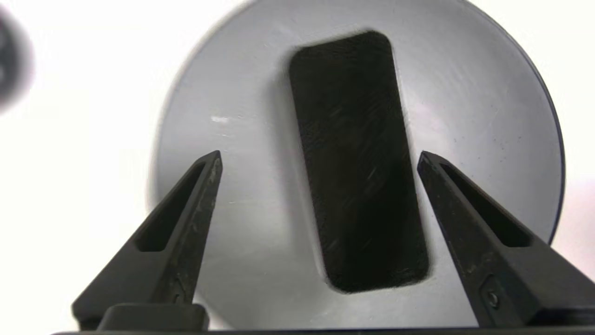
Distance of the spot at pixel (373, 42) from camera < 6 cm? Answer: No.
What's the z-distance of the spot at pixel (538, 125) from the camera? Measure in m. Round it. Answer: 0.15 m.
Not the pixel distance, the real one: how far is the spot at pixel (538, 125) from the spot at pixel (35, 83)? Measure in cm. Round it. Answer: 33 cm.
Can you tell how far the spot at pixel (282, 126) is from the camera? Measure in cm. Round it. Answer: 19 cm.
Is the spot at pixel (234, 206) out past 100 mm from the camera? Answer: Yes.
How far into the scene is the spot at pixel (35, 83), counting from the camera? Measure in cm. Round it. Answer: 22 cm.
